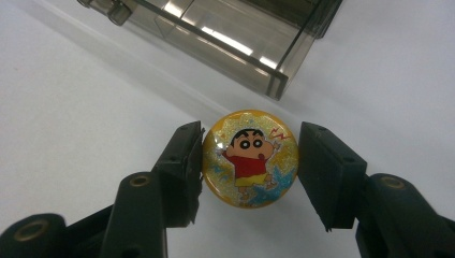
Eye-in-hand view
What distance is the round badge at column 250, row 148 from the camera at? Answer: 0.087m
Grasp planning: width of the round badge at column 250, row 148? Answer: 0.036m
